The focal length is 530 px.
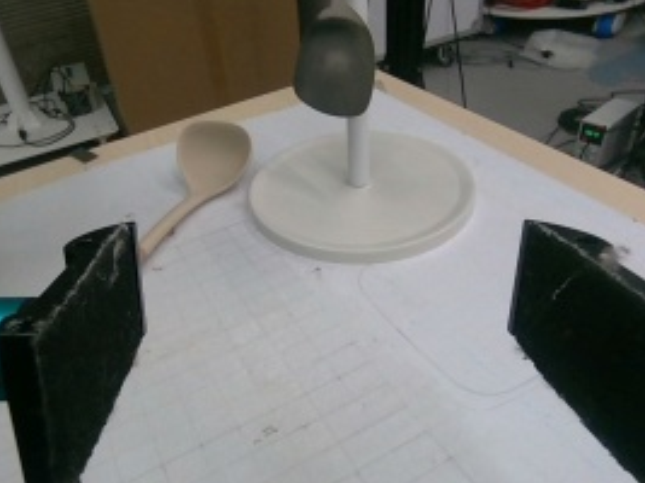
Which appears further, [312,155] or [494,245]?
[312,155]

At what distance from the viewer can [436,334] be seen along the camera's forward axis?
36.3 centimetres

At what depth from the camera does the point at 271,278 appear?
419mm

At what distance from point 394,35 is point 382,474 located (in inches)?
55.85

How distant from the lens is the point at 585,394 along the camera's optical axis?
8.5 centimetres

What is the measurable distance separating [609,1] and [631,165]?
4.518 feet

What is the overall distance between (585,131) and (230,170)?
56.28 inches

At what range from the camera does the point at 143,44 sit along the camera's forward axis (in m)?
1.759

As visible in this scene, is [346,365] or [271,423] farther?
[346,365]

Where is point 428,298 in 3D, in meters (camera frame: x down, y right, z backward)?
(0.041, 0.076, -0.391)

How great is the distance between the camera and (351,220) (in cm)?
45.5

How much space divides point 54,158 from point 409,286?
188.1 centimetres

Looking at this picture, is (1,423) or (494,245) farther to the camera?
(494,245)

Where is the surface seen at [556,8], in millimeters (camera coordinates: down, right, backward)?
(-1088, 1084, -2530)

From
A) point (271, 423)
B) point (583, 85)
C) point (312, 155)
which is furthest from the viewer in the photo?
point (583, 85)

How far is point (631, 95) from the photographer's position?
81.90 inches

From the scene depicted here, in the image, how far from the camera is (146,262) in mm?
447

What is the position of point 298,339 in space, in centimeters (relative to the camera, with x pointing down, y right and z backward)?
(6.8, -1.8, -36.7)

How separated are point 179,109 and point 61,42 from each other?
2.845 feet

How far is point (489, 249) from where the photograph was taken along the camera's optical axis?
16.97 inches

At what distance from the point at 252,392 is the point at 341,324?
0.081 metres

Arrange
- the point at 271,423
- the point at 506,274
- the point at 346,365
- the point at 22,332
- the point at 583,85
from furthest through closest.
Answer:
the point at 583,85 > the point at 506,274 > the point at 346,365 > the point at 271,423 > the point at 22,332

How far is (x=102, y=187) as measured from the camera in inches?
21.93
